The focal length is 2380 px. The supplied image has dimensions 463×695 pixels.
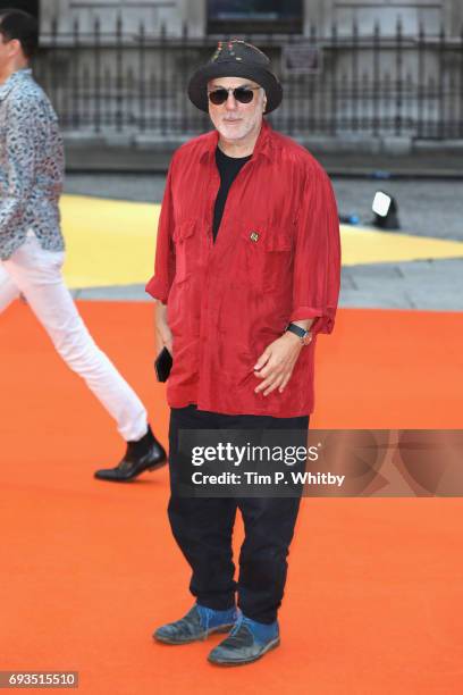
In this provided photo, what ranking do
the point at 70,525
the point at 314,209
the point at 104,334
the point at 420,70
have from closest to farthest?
the point at 314,209 < the point at 70,525 < the point at 104,334 < the point at 420,70

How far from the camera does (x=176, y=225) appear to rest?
22.7 ft

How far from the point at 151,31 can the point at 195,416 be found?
33.3 metres

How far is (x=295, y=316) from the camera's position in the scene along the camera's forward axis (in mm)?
6661

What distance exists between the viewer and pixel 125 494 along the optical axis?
9745 mm

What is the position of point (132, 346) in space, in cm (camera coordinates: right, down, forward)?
(-59, 0, 1424)

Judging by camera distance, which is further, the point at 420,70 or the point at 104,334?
the point at 420,70

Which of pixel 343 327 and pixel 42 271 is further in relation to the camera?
pixel 343 327

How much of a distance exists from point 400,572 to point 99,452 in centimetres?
276

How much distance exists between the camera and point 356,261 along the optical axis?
20.4m

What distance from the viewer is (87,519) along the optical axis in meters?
9.19

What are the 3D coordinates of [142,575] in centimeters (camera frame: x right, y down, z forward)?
(-31, 78, 819)

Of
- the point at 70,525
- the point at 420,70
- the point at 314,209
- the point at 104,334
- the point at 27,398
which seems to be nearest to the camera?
the point at 314,209

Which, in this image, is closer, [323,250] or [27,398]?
[323,250]

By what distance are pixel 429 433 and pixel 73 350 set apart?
2064mm

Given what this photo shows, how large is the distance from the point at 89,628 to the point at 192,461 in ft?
2.75

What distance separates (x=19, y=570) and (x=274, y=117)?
30974 millimetres

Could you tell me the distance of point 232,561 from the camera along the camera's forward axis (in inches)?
284

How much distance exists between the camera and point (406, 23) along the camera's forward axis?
39.4m

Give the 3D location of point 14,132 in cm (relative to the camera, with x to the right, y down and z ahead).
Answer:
(-84, -83, 918)

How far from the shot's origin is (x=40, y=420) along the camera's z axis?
1156 centimetres

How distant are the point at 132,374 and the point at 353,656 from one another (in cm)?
616

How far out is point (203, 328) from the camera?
6.76 m
